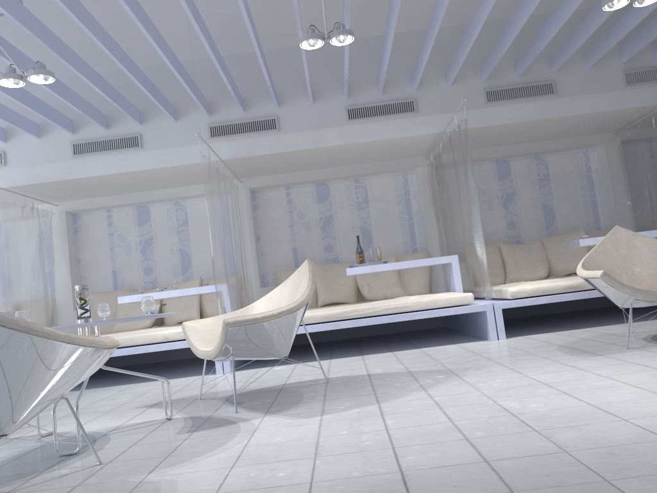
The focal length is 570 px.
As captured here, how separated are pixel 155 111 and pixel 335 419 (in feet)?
14.3

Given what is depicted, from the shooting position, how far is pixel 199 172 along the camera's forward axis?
6.16 meters

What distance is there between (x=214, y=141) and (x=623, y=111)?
4168 mm

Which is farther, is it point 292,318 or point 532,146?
point 532,146

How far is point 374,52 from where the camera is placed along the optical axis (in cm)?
579

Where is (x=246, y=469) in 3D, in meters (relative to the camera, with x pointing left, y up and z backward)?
(0.26, -0.72, -1.84)

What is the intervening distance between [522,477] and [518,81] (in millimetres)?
5026

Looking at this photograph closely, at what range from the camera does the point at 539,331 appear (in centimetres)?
480

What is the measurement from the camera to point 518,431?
1.88 meters

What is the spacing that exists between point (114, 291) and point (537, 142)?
5.25m

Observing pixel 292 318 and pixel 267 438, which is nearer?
pixel 267 438

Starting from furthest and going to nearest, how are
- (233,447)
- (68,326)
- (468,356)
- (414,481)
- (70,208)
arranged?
(70,208), (468,356), (68,326), (233,447), (414,481)

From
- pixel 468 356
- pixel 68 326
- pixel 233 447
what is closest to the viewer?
pixel 233 447

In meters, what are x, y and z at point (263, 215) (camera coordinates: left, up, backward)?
(0.79, 0.38, -6.89)

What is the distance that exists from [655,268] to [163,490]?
3.40m

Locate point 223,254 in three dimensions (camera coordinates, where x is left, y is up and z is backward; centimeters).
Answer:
(94, -7, -510)

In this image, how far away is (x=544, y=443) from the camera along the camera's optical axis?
67.9 inches

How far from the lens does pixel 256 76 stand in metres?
5.80

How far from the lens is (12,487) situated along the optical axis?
6.46 feet

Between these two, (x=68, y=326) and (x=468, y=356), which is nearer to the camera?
(x=68, y=326)

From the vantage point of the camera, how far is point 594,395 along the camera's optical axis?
2257 millimetres

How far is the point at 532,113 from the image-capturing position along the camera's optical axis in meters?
5.70

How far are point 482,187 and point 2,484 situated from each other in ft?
19.4
